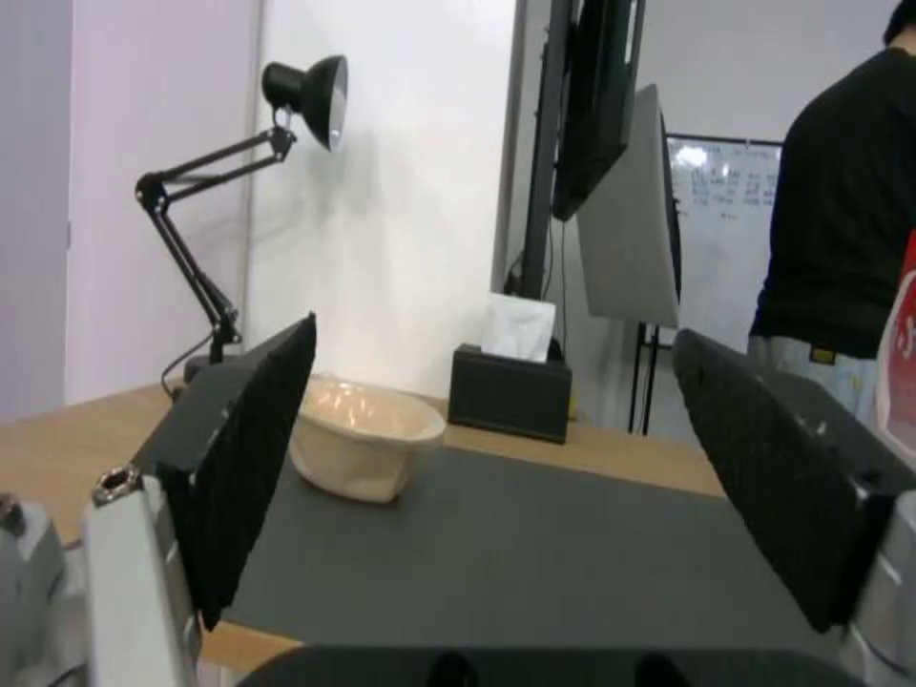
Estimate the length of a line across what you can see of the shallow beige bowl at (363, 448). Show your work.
Actual size ≈ 12.8 cm
Edge pixels: (349, 498), (380, 389)
Size in the image = √((380 - 349)² + (498 - 389)²) = 113 px
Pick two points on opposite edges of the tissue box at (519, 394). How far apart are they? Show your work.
Actual size ≈ 19.8 cm
Edge pixels: (451, 382), (569, 404)
Size in the image = √((569 - 451)² + (404 - 382)²) = 120 px
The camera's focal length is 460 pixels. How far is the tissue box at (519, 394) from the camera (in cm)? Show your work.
Depth = focal length × actual size / size in the image = 460 × 19.8 / 120 = 75.9 cm
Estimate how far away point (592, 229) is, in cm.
211.4
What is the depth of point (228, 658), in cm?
30.5
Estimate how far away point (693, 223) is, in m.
2.643
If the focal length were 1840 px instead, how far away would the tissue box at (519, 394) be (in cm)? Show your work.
Depth = focal length × actual size / size in the image = 1840 × 19.8 / 120 = 303.6 cm
